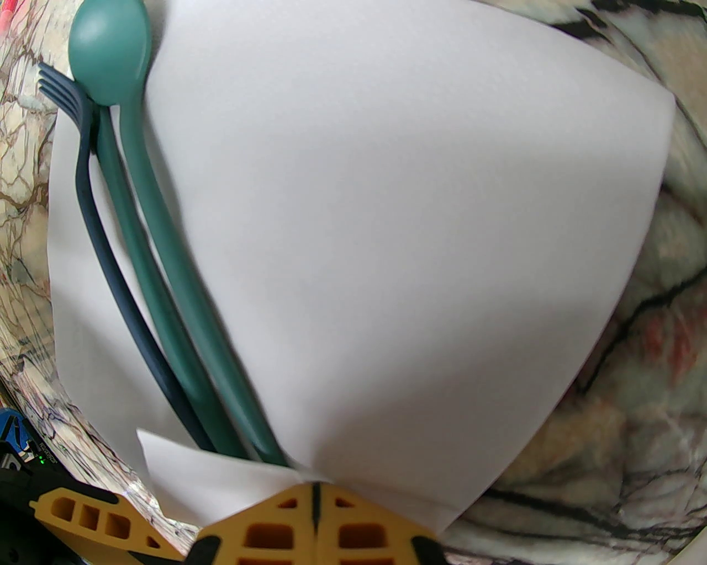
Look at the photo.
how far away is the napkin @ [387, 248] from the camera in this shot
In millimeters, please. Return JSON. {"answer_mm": 68}
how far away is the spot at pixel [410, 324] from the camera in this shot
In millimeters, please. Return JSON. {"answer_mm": 70}
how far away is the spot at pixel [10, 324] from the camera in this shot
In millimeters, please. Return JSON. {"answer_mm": 249}
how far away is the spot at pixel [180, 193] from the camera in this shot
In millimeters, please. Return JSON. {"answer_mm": 90}
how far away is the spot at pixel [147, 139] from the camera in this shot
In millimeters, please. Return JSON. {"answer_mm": 93}
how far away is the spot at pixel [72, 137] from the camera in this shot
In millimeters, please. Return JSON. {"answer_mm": 115}
